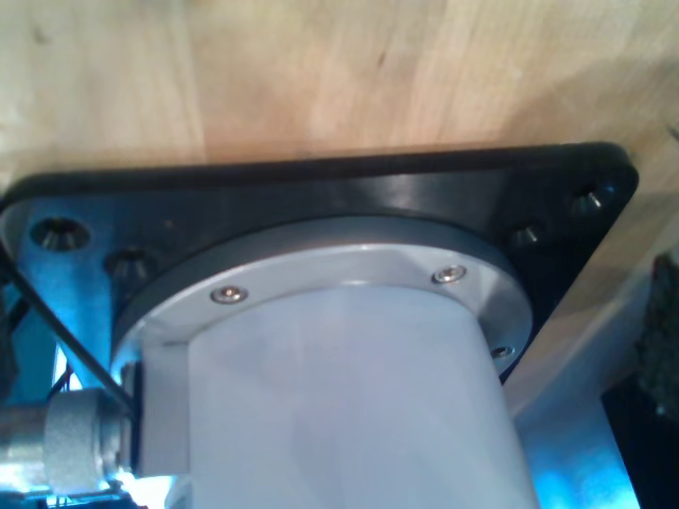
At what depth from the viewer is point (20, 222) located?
128 mm

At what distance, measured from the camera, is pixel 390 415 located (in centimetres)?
13.5

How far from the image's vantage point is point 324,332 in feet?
0.468

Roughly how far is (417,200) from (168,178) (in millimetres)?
53

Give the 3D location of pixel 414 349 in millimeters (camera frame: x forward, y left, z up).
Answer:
(145, -17, -20)

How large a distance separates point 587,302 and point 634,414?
0.050 metres

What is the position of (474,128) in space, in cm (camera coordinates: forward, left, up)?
(13.4, -2.8, 2.7)

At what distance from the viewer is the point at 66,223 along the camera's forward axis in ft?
0.433

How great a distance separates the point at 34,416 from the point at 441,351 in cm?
9.4

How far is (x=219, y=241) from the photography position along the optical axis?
0.463 feet

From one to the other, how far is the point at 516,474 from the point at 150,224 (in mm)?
95

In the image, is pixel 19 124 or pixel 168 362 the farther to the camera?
pixel 168 362

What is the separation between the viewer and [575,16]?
11.5 cm

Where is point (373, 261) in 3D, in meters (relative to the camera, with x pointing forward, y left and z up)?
(0.142, -0.008, -0.001)

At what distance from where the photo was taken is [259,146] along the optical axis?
12.8 centimetres

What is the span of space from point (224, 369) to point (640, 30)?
4.26 inches

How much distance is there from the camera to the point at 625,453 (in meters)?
0.230

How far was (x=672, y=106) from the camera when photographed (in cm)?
13.9

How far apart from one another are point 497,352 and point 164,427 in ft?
0.318
